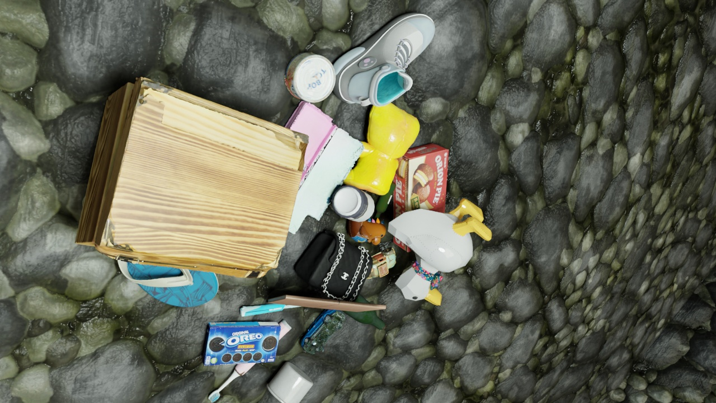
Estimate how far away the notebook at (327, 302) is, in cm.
105.7
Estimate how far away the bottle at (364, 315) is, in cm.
123.1
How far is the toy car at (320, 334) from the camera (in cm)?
117.5
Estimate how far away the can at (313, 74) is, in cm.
93.2
